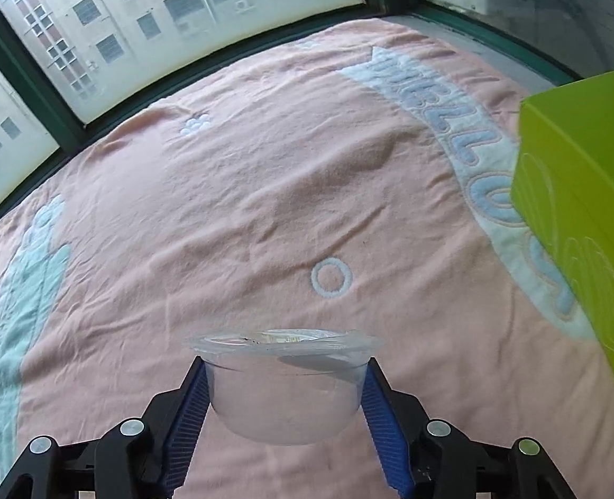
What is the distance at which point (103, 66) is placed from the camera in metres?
0.395

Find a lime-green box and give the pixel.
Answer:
[611,236]

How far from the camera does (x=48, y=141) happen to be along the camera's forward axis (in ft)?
1.386

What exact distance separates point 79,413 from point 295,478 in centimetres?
17.7

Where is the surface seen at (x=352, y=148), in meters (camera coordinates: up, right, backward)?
(0.083, 0.038, -0.259)

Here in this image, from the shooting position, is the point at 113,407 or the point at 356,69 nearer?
the point at 113,407

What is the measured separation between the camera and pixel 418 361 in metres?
0.161

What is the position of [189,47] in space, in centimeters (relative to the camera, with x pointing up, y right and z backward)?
(34.5, -18.8, -44.6)

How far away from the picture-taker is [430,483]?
0.177ft

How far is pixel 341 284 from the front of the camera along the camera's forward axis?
0.198 m

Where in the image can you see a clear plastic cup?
[283,390]

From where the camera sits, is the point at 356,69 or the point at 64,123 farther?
the point at 64,123

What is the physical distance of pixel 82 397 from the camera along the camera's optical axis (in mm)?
189

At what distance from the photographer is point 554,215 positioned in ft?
0.509

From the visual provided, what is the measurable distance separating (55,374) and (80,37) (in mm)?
484

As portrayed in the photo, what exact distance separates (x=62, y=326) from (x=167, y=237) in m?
0.135

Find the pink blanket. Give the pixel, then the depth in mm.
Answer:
[230, 178], 279 mm

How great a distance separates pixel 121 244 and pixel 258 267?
0.149 meters

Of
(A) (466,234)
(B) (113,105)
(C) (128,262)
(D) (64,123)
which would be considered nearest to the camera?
(A) (466,234)

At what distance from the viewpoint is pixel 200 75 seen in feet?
1.475
